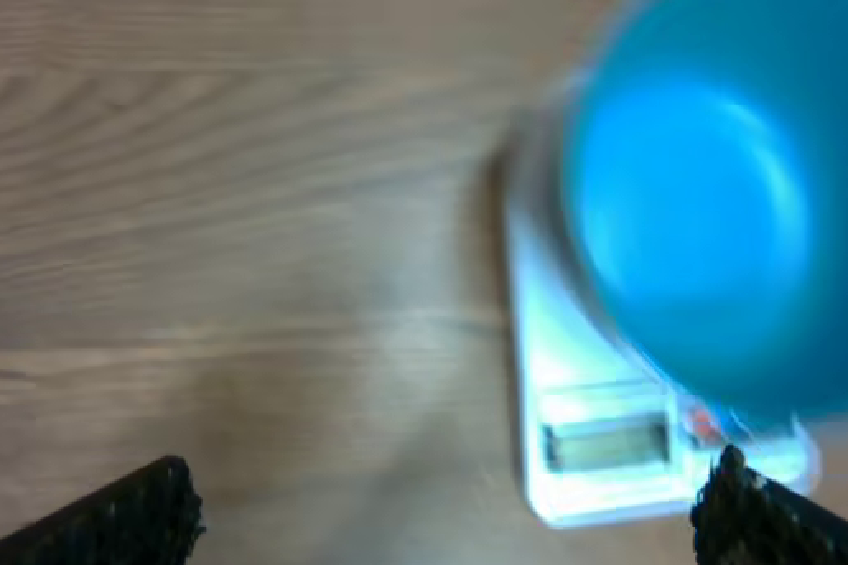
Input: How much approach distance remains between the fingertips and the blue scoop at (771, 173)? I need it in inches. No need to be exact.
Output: 7 inches.
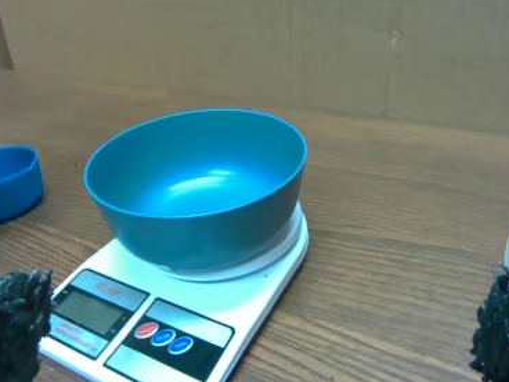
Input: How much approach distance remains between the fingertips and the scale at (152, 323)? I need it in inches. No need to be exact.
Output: 6 inches.
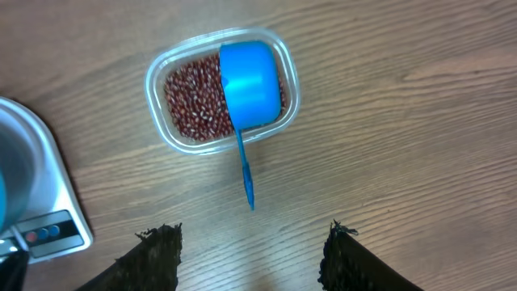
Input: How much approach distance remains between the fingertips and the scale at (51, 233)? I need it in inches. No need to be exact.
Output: 7 inches.
